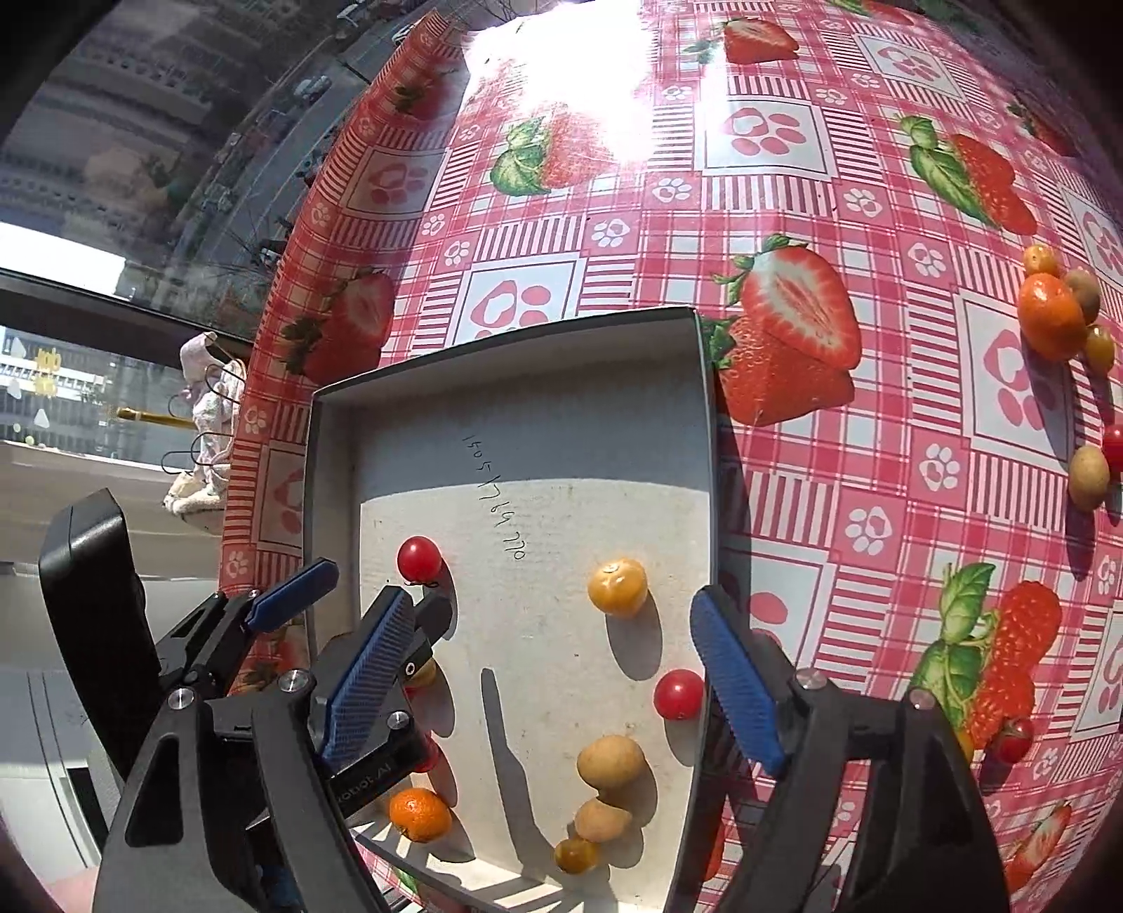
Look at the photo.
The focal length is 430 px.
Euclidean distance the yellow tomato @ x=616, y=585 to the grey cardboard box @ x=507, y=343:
102 mm
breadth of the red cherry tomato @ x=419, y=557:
23 mm
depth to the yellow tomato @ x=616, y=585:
153 mm
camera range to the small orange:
177 mm
